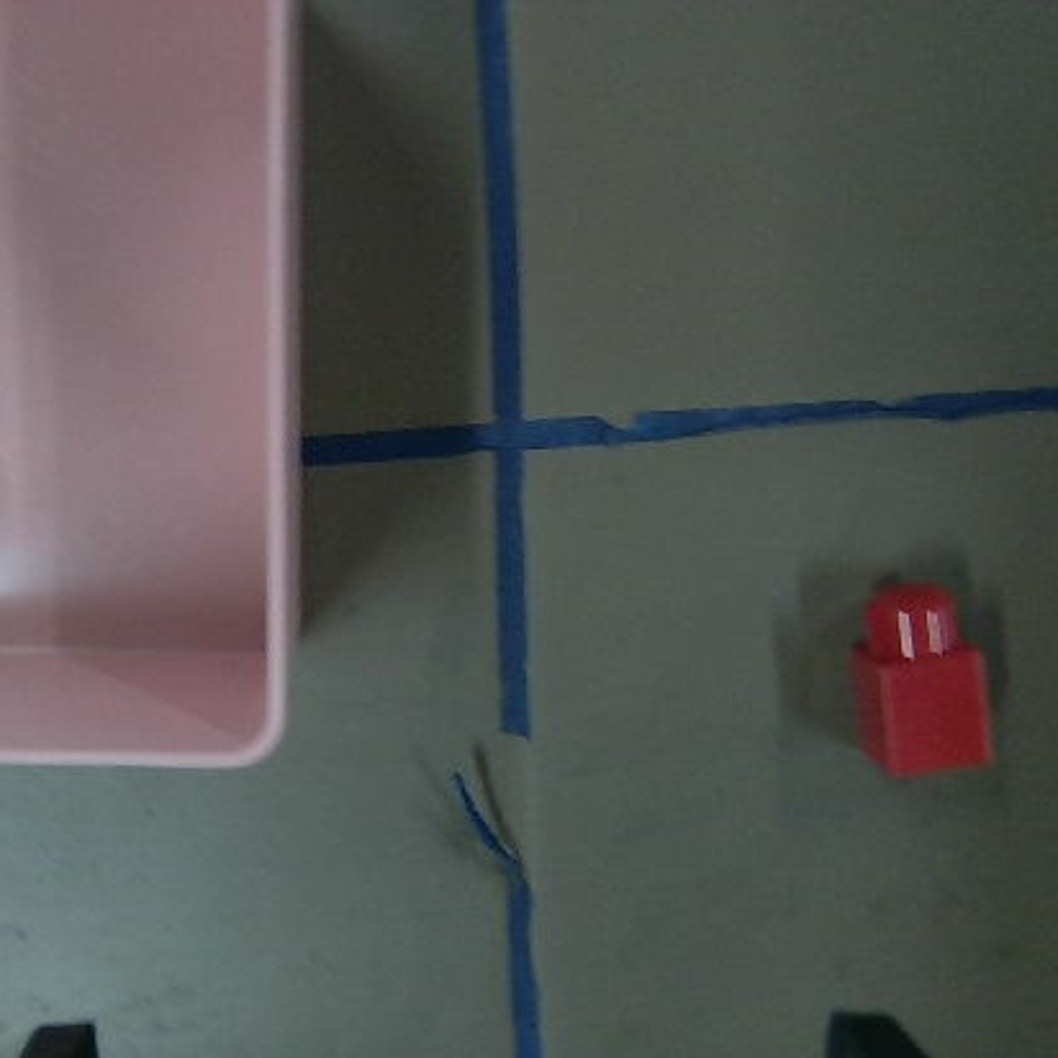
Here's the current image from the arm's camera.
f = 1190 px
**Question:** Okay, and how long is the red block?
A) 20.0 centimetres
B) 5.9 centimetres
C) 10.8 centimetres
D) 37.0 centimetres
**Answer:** B

